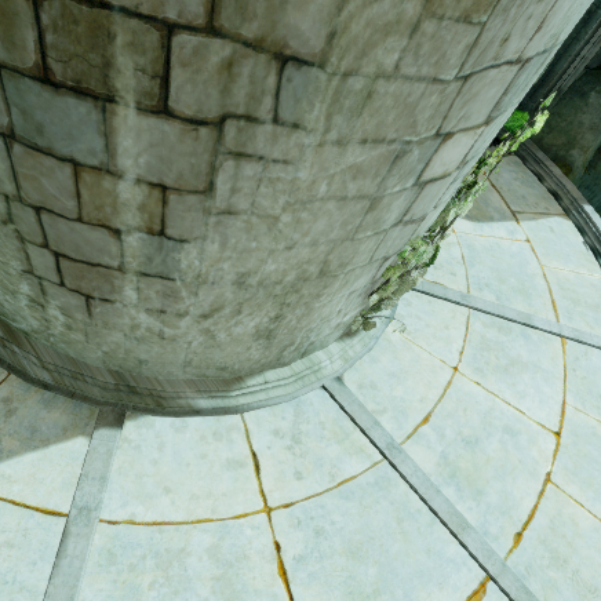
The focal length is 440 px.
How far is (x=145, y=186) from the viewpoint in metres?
2.45

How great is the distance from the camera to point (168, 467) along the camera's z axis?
3.80 metres

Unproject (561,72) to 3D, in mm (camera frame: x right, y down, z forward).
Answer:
(4707, -4081, 9093)

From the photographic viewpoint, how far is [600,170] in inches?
392

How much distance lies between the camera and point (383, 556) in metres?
3.91

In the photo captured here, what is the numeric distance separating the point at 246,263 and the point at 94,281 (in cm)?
109

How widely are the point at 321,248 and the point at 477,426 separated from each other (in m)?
3.29

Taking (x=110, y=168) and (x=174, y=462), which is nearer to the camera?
(x=110, y=168)

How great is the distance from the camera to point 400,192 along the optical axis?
3100 mm

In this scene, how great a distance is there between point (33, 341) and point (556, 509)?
566cm

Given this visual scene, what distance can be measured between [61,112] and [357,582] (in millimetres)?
4088

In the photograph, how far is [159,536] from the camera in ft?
11.2

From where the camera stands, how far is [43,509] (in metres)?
3.28

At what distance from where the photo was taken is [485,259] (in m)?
7.16

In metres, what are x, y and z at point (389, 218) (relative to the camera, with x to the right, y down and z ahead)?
(0.62, -0.56, 3.32)

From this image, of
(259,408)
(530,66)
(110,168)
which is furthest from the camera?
(259,408)

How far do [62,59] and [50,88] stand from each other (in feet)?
0.54

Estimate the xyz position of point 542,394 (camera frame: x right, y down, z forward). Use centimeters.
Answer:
(303, 124, 578)

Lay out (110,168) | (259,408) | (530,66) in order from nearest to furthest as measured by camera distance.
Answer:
(110,168) < (530,66) < (259,408)

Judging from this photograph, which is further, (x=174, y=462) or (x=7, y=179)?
(x=174, y=462)

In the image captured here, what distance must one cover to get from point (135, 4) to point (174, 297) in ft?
5.84

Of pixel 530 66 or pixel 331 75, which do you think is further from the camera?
pixel 530 66

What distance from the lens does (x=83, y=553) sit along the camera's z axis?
3155 millimetres
